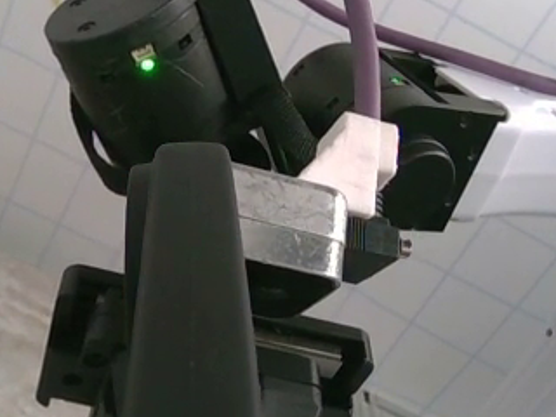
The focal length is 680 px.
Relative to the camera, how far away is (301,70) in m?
0.31

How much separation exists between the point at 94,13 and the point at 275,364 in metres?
0.13

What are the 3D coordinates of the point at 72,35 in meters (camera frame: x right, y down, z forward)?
(-0.069, -0.059, 0.224)

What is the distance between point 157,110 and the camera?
9.19 inches

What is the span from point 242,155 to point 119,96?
0.06m

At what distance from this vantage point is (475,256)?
82.5 centimetres

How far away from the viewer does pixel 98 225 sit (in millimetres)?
798

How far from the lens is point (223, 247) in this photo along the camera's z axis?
78 millimetres

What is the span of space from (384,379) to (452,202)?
0.63m

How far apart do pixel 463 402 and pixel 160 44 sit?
0.79 m

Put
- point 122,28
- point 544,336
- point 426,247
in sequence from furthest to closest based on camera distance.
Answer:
point 426,247 → point 544,336 → point 122,28

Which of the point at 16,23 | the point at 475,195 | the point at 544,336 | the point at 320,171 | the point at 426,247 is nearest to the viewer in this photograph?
the point at 320,171

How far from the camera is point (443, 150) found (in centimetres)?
27.2

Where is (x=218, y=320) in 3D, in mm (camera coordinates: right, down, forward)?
(-6, 11, 68)

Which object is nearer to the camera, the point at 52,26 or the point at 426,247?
the point at 52,26

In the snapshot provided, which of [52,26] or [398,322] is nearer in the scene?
[52,26]

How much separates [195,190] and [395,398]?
860 millimetres

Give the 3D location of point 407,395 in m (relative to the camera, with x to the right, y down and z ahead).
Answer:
(0.162, 0.238, 0.895)

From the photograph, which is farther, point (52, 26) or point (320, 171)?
point (52, 26)

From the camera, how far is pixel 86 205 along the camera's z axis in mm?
788

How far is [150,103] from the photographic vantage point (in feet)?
0.76

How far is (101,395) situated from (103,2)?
13.7 cm

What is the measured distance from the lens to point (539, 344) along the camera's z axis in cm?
48.8
